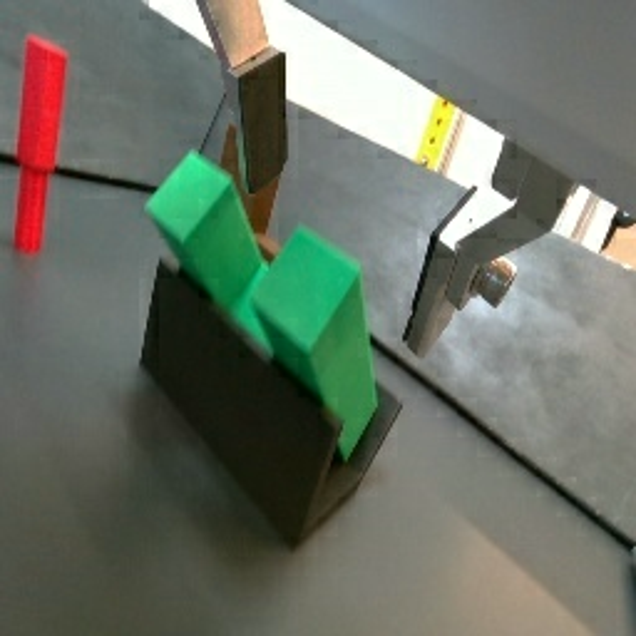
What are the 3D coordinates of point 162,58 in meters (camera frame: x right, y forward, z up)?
(-0.203, 0.529, 0.270)

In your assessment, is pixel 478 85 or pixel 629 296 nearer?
pixel 478 85

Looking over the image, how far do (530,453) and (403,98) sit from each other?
0.440 metres

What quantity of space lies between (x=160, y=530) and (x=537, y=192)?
14.7 centimetres

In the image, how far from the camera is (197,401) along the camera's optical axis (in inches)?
7.61

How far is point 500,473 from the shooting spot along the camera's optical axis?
0.970ft

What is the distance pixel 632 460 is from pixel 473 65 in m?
0.352

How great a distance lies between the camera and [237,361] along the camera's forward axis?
17.6 centimetres

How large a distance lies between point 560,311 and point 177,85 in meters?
0.523

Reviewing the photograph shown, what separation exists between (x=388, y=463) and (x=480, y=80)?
0.206m

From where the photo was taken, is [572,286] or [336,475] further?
[572,286]

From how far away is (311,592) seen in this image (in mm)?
152

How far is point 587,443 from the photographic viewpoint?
1.040ft

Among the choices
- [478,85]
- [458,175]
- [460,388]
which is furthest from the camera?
[458,175]

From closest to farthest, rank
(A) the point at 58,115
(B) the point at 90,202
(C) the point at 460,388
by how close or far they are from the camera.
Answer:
(A) the point at 58,115 < (C) the point at 460,388 < (B) the point at 90,202

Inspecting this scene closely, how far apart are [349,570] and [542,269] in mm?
338

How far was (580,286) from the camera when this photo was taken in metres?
0.377

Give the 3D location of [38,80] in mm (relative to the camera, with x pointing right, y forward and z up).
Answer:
(-161, 228, 107)

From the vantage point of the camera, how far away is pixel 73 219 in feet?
1.089

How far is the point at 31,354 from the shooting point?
18.9 centimetres

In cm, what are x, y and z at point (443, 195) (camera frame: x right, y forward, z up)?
(15.8, 46.0, 11.2)

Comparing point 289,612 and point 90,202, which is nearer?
point 289,612

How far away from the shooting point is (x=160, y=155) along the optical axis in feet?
1.662
